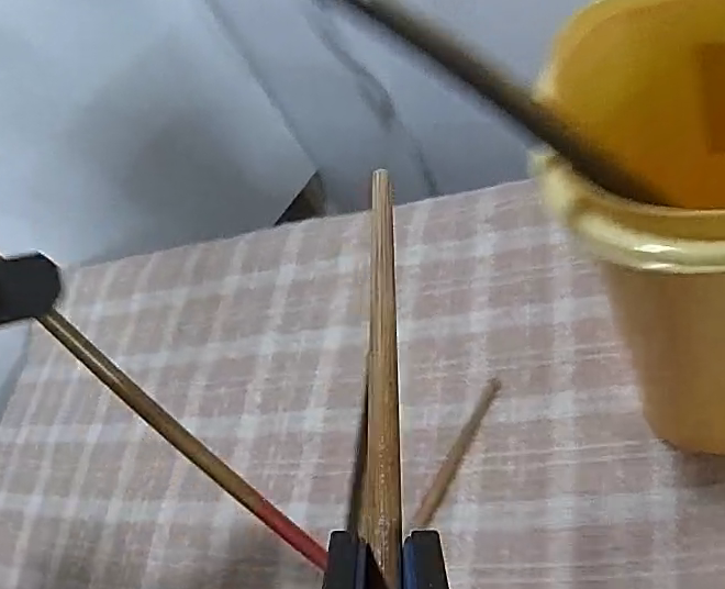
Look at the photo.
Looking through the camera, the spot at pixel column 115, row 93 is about 49 cm away.
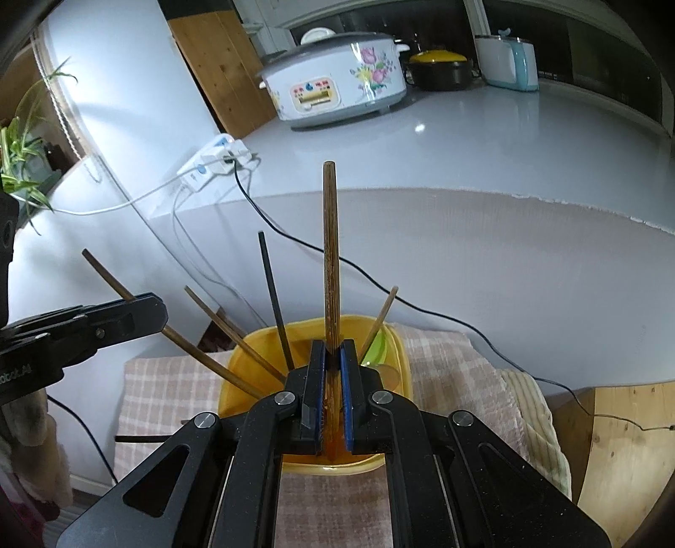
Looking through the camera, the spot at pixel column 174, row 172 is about 46 cm away.
